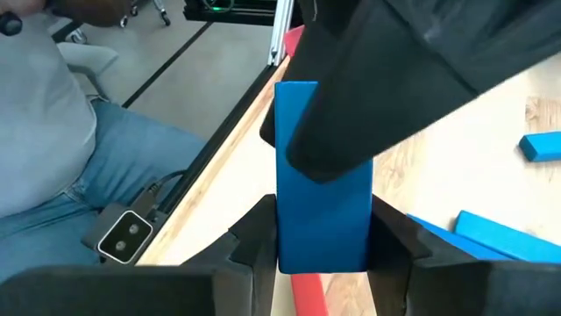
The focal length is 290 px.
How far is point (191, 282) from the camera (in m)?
0.036
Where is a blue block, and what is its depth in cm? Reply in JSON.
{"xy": [540, 145], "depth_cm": 26.8}
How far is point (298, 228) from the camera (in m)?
0.087
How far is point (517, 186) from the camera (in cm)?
26.4
